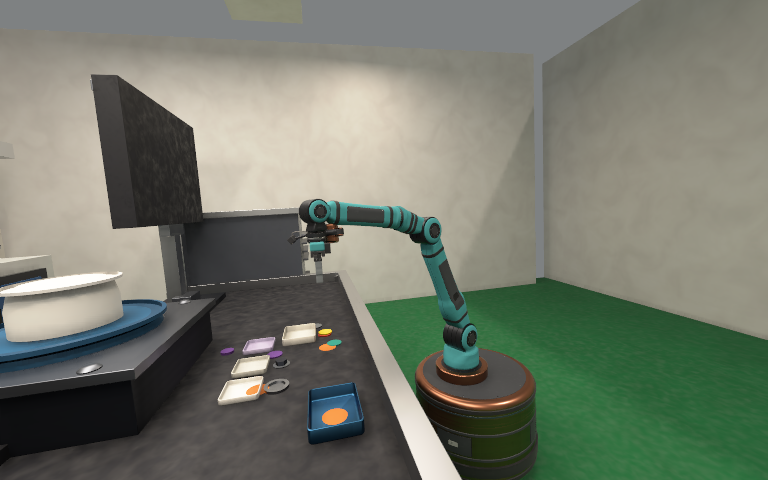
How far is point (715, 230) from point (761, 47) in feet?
5.038

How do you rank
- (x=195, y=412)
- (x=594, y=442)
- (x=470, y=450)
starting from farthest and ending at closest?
(x=594, y=442) > (x=470, y=450) > (x=195, y=412)

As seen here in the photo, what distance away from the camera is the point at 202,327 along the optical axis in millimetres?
1179

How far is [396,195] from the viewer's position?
4.429 m

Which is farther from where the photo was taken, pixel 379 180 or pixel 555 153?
pixel 555 153

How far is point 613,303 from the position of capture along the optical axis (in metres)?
3.887

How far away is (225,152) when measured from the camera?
12.896ft

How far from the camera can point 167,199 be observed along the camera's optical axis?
161.6 centimetres

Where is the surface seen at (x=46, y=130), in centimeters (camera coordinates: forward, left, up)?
(353.3, 369.4, 119.8)

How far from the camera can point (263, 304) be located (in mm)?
1748

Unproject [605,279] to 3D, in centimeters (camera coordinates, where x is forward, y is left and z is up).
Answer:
(423.9, -290.8, -51.9)

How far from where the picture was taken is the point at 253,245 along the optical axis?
221.8 cm

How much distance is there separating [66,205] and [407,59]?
442.8cm

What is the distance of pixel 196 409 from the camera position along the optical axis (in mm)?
821

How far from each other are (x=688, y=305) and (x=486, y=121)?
3.170 meters

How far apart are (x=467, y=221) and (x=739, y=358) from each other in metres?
2.927

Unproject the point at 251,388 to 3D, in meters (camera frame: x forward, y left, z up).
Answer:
(0.900, 0.369, -0.414)

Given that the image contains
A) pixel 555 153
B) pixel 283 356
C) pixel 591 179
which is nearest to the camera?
pixel 283 356

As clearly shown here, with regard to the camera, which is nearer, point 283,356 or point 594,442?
point 283,356

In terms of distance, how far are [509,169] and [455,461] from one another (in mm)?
4172

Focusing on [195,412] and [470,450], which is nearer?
[195,412]

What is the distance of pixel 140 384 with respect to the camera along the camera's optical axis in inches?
29.87

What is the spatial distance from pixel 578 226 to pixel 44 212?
663.1 centimetres
